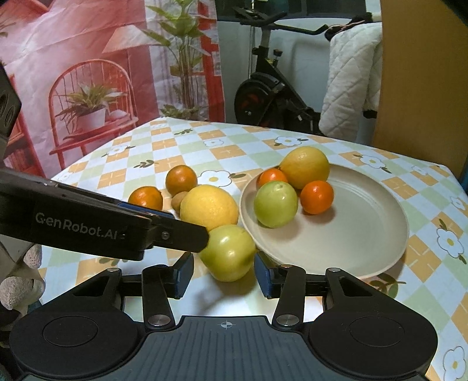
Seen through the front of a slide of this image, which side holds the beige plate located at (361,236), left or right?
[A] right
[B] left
A
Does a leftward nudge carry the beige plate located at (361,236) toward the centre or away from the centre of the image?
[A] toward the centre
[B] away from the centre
A
